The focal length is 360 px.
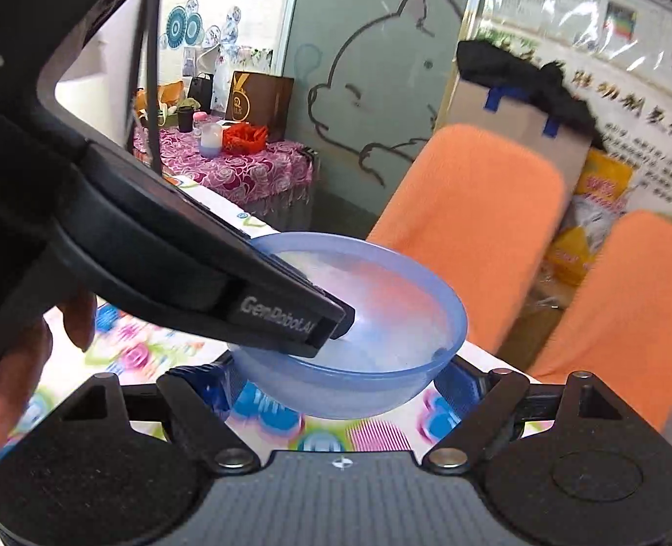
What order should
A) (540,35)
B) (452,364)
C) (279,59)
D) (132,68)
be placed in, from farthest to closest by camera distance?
1. (279,59)
2. (540,35)
3. (132,68)
4. (452,364)

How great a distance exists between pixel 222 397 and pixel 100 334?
10.24 inches

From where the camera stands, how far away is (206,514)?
4.2cm

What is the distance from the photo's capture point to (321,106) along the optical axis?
4.911ft

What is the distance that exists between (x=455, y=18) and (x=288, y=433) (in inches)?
52.09

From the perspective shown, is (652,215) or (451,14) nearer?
(652,215)

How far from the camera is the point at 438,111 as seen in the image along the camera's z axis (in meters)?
1.20

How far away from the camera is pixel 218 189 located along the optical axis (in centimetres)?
117.0

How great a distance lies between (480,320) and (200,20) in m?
2.25

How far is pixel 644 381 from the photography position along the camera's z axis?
56.9 cm

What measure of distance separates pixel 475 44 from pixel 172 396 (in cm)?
116.6

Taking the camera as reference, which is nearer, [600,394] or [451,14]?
[600,394]

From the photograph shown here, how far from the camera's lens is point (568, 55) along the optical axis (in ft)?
2.65

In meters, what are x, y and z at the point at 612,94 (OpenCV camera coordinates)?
(0.839, -0.537, 0.771)

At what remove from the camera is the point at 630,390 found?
0.59m

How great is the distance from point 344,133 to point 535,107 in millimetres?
853

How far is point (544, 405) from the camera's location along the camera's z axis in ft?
0.26

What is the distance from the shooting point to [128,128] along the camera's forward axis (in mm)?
314

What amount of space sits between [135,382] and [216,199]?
0.33 meters

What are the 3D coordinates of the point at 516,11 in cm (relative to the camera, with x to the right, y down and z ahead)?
(57.5, -83.5, 84.1)

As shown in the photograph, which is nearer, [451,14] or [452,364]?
[452,364]

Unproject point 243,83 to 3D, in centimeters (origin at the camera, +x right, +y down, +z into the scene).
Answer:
(-40.5, -81.9, 139.7)

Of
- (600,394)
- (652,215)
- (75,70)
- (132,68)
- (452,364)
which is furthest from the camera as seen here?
(652,215)
